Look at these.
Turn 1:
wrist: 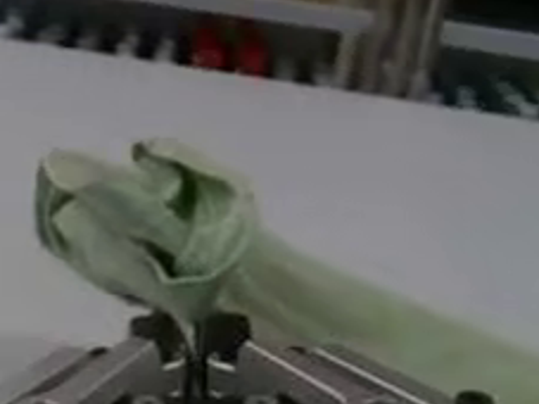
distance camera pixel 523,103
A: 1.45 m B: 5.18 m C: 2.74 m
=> A
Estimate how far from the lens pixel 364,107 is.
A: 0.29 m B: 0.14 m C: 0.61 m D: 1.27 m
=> C
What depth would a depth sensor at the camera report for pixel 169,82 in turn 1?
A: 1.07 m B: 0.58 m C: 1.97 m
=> B
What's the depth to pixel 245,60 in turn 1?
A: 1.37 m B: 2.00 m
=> A
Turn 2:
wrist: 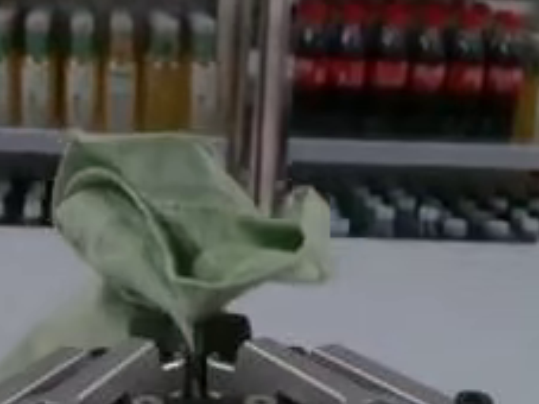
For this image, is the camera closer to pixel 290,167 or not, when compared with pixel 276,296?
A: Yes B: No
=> B
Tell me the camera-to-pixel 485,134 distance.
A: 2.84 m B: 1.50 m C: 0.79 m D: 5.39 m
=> B
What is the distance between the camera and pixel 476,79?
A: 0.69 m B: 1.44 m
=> B
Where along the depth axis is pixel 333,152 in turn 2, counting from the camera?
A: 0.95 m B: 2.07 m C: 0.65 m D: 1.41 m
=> D
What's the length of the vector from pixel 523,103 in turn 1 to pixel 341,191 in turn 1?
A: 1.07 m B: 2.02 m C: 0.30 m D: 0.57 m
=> A
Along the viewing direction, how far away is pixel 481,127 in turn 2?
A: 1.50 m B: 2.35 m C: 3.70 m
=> A
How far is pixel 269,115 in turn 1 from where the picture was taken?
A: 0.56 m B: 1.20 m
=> A
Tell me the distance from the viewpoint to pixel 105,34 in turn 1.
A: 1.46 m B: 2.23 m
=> A
